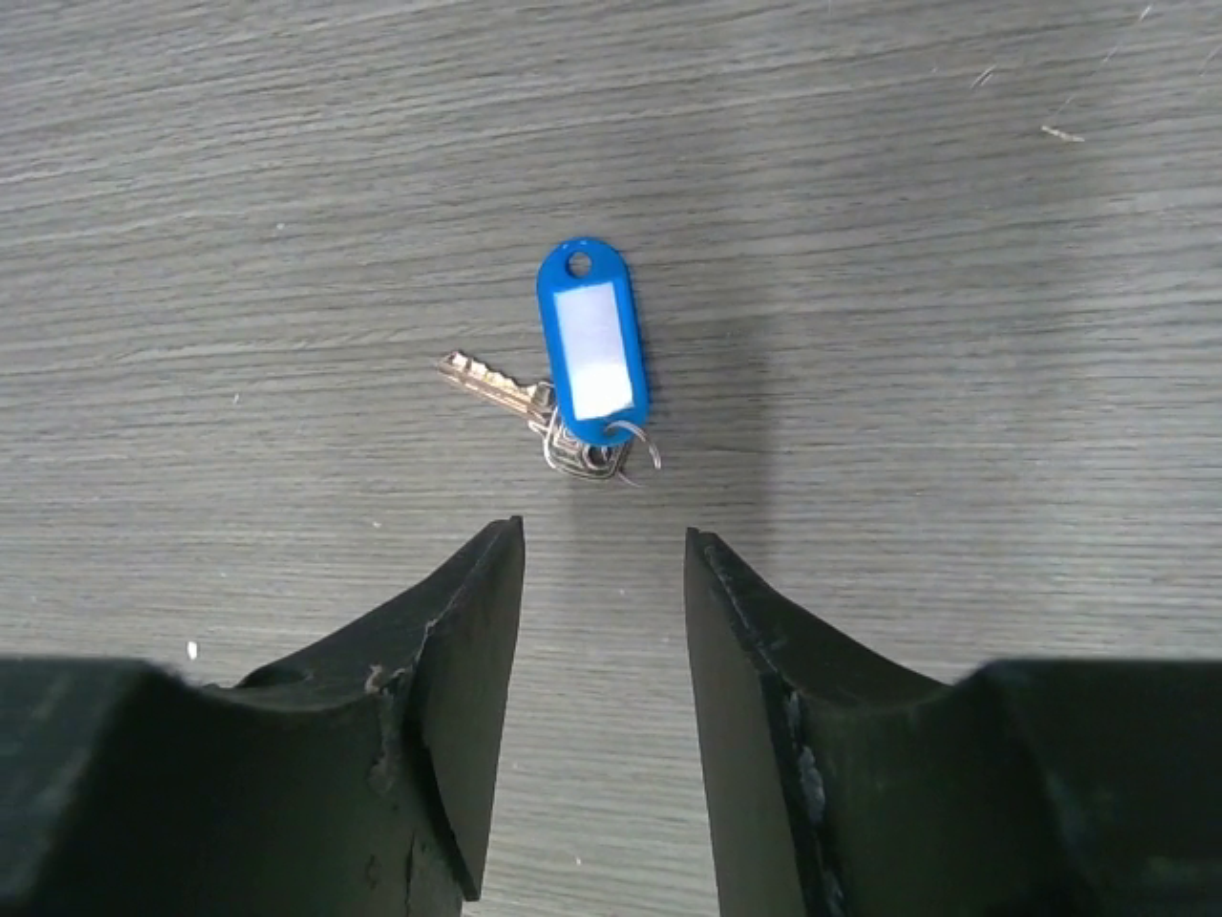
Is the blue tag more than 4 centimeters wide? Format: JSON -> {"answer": false}
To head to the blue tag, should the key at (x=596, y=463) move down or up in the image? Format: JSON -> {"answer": "up"}
